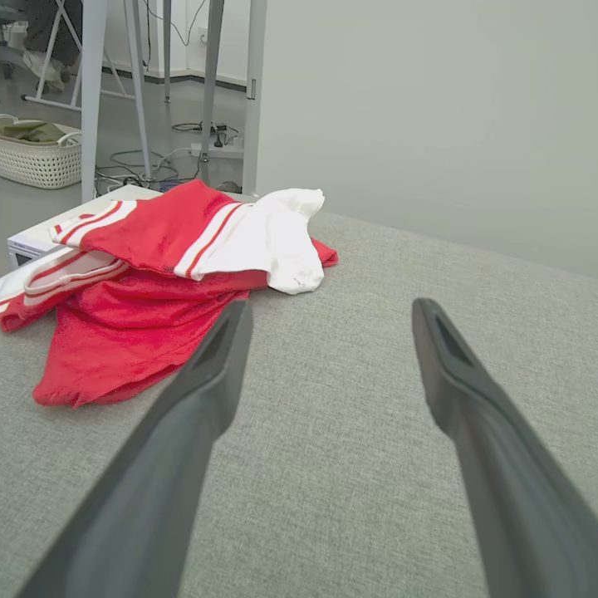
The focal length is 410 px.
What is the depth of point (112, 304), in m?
0.28
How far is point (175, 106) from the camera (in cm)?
234.4
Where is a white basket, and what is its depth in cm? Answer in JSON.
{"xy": [41, 164], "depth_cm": 119.1}
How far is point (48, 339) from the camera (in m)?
0.27
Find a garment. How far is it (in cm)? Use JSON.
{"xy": [168, 256], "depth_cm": 27.6}
